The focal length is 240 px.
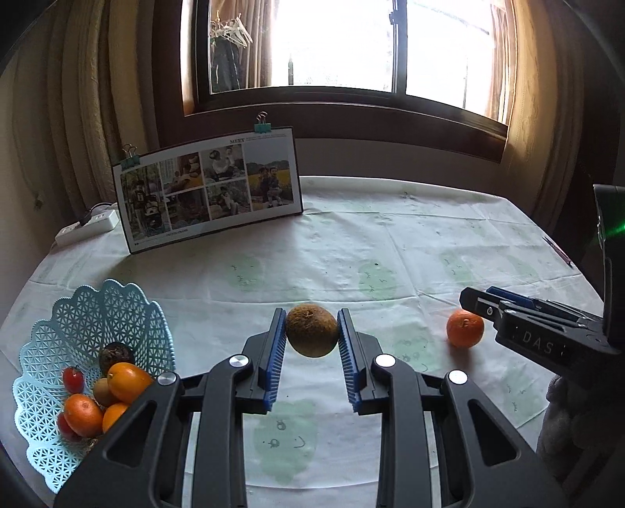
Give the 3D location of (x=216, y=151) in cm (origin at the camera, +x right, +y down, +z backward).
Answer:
(-13.7, -15.5, -31.1)

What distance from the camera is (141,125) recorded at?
0.538m

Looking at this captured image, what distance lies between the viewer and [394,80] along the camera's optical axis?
25.73 inches

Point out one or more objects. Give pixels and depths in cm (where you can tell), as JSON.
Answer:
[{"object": "light blue lattice basket", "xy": [58, 331]}, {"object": "white power strip", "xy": [88, 226]}, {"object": "brown kiwi", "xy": [311, 330], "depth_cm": 10.5}, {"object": "pen", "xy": [556, 250]}, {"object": "photo calendar", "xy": [211, 188], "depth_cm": 32.5}]

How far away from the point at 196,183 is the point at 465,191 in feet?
1.903

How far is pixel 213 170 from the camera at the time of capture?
0.318m

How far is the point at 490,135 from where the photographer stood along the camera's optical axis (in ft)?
2.077

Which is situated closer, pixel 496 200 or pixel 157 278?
pixel 157 278

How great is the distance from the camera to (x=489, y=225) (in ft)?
1.251

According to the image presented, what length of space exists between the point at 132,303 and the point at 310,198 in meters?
0.340

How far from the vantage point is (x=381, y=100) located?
69.2 centimetres

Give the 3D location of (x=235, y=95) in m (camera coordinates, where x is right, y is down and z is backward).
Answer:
(-0.258, -0.556, -0.666)

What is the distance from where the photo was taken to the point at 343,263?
29.2 cm

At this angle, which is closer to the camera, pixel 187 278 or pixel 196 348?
pixel 196 348

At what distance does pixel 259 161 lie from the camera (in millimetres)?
339

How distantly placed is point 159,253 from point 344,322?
0.313 metres

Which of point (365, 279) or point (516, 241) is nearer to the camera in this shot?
point (365, 279)

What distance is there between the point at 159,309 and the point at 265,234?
0.208 meters
